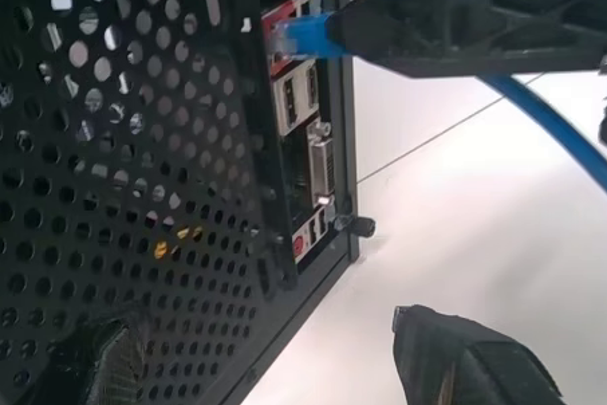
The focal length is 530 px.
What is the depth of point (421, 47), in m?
0.125
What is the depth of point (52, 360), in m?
0.088
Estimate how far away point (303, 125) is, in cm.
19.8
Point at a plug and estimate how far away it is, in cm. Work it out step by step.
Position in the image: (316, 38)
Edge pixels: (303, 16), (311, 57)
Size in the image = sqrt((311 - 303)**2 + (57 - 16)**2) = 42 px
Real size ~ 1.2 cm
Distance = focal length * real size / size in the image = 530 * 1.2 / 42 = 15.1 cm
